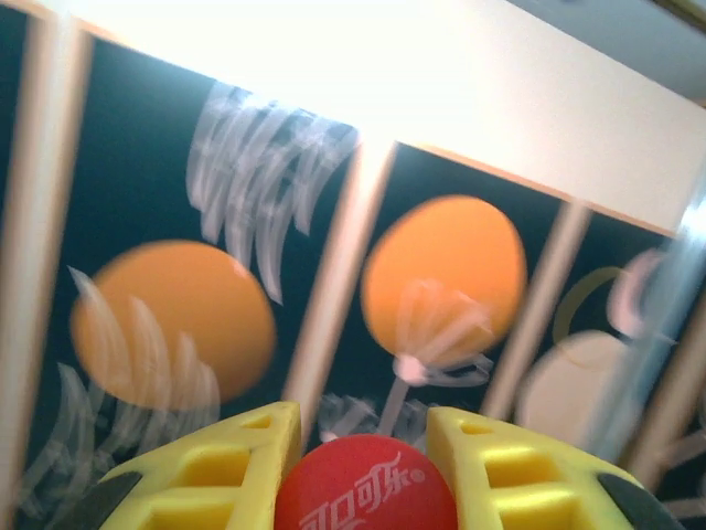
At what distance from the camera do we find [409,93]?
54.0cm

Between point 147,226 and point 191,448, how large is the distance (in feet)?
1.568

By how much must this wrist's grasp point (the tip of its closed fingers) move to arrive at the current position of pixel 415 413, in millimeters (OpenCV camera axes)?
(102, 199, 602)

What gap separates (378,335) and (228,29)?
426 mm

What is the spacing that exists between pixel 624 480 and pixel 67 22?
54.6cm

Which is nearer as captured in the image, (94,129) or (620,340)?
(94,129)

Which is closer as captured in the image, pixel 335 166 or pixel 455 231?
pixel 335 166

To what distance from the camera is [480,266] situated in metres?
0.649

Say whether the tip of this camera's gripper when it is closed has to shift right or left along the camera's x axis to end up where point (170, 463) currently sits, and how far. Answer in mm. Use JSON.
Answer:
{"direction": "left", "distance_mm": 31}

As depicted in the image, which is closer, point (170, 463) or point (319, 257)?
point (170, 463)

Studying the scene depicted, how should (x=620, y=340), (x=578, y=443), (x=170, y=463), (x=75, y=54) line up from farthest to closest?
(x=578, y=443) > (x=620, y=340) > (x=75, y=54) > (x=170, y=463)

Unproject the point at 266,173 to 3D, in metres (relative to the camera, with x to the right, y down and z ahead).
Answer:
(-0.100, -0.111, 0.517)

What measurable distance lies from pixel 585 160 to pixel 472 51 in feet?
0.813

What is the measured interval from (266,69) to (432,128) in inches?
8.63

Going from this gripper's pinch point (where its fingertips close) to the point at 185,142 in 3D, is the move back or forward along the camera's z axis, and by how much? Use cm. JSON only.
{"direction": "forward", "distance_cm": 38.8}

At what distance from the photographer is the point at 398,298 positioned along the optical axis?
62.3cm

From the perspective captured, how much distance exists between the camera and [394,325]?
0.633 m

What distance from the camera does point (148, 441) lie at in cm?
57.2

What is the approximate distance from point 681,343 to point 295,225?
2.274 ft

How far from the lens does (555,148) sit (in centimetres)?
62.6

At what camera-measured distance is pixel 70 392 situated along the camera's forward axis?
1.715 feet

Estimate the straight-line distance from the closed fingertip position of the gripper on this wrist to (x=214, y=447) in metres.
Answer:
0.033

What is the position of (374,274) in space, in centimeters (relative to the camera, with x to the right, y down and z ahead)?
(3.2, 0.9, 60.0)

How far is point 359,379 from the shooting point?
0.644 metres

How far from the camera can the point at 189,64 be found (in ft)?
1.510

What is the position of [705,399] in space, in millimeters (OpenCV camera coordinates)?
(574, 213, 699)

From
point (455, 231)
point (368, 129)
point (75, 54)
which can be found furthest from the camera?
point (455, 231)
